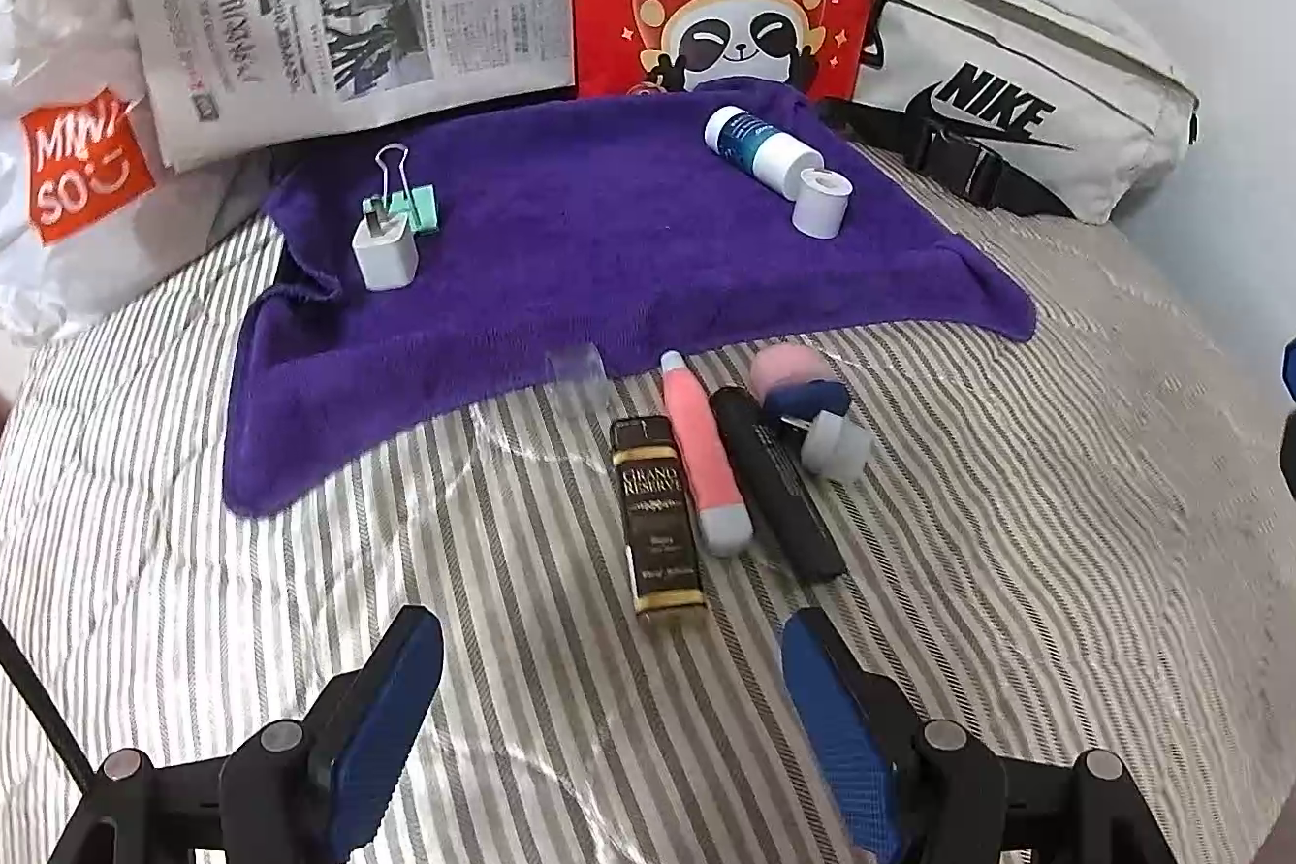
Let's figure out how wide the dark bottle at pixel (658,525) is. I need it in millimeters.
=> ~24 mm
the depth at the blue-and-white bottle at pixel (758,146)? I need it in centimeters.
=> ~31 cm
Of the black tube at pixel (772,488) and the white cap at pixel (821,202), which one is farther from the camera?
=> The white cap
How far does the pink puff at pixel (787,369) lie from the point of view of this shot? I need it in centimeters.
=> ~22 cm
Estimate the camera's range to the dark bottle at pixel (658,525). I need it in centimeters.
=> ~20 cm
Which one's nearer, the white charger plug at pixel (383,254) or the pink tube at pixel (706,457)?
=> The pink tube
